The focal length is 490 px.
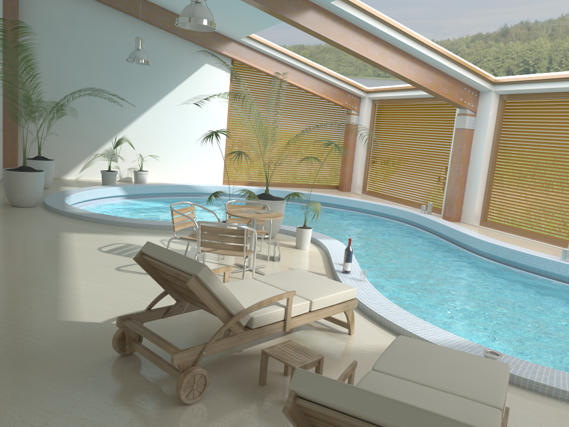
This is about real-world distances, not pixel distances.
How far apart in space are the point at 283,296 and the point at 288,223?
737 centimetres

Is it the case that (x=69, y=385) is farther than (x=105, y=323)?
No

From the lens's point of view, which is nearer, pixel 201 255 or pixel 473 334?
pixel 473 334

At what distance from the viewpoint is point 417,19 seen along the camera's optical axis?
19.7 meters

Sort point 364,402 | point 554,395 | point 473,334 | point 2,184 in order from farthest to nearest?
1. point 2,184
2. point 473,334
3. point 554,395
4. point 364,402

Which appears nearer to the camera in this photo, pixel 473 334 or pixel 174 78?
pixel 473 334

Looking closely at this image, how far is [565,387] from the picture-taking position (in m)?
3.57

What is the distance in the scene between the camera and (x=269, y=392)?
3.29 meters

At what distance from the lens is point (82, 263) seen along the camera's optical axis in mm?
5765

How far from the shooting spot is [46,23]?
1214cm

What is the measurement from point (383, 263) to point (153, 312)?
5.17m

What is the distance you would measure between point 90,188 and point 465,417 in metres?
10.4

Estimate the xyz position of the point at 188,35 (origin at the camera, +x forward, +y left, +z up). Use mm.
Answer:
(13260, 2579, 4777)

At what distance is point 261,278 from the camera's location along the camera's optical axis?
4.35 metres

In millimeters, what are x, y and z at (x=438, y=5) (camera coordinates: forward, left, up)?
(19377, -6064, 8183)

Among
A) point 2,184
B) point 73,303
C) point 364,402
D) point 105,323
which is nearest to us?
point 364,402

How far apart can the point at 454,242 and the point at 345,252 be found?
17.1ft

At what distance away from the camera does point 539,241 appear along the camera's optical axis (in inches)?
398

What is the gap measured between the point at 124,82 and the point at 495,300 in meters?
10.7

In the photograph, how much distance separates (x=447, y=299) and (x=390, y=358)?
12.7 feet

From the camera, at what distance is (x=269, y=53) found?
14.0 m

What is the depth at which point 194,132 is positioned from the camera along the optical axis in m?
14.1

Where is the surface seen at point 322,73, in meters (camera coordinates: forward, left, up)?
(14.70, -1.12, 4.19)
